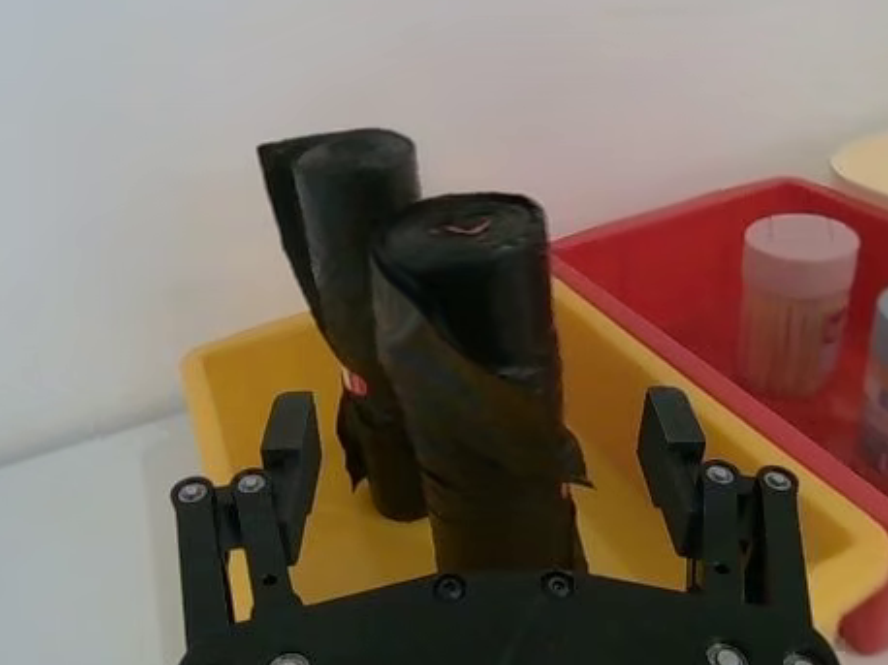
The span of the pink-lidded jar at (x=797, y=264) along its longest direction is nine centimetres.
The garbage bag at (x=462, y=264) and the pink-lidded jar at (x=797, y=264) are twenty-two centimetres apart.
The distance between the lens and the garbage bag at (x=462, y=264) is eighteen centimetres.
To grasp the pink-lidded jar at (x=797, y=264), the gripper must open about five centimetres.
